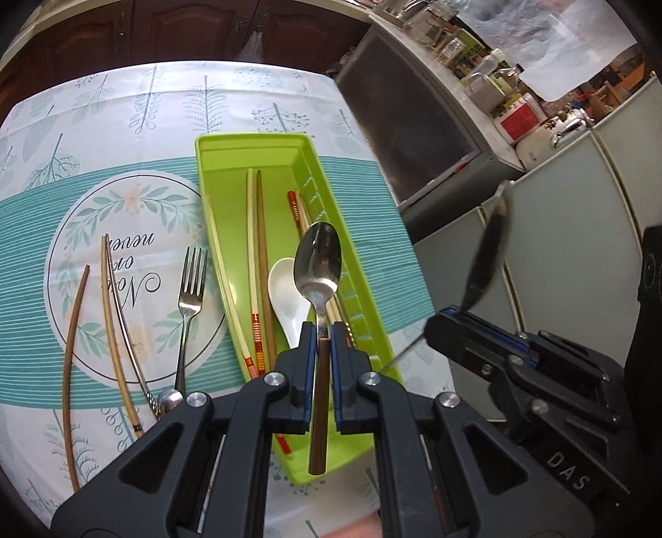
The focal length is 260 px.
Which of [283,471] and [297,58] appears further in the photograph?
[297,58]

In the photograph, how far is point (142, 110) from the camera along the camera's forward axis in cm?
22.0

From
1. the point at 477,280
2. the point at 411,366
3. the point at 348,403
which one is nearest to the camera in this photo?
the point at 348,403

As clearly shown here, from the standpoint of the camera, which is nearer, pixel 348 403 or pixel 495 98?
pixel 348 403

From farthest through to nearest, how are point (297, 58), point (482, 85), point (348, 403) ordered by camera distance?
point (297, 58) > point (482, 85) > point (348, 403)

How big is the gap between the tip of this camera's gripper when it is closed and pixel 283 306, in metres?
0.086

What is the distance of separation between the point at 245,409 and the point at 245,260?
168mm

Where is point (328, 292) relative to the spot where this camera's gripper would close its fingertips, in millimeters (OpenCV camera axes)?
(3, -17, 7)

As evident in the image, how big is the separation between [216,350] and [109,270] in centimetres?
11.7

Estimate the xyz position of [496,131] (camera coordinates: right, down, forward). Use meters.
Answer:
(0.457, -0.341, 0.496)

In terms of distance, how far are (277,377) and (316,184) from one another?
0.662 ft

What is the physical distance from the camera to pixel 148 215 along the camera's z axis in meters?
0.194

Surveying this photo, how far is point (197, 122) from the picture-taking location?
0.249m

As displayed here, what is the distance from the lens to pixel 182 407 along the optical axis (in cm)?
6.0

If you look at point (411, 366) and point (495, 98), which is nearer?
point (411, 366)

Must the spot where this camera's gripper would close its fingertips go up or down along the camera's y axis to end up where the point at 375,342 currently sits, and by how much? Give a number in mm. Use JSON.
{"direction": "down", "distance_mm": 37}

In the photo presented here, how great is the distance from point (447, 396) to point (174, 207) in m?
0.248

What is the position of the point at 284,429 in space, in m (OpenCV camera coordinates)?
(-0.012, 0.054, 0.067)

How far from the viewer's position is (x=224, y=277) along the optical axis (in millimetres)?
177

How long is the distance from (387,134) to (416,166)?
5.49 inches

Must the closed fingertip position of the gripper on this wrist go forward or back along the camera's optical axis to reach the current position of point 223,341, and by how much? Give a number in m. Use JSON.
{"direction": "forward", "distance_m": 0.059}

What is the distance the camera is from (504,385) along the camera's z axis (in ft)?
0.231

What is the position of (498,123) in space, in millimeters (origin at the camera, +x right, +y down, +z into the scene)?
(470, -367, 491)

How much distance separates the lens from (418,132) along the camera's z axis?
1.851 ft

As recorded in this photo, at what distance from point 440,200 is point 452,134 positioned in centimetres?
17.2

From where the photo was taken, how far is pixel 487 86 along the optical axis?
0.448 metres

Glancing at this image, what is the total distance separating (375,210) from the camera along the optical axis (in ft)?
1.042
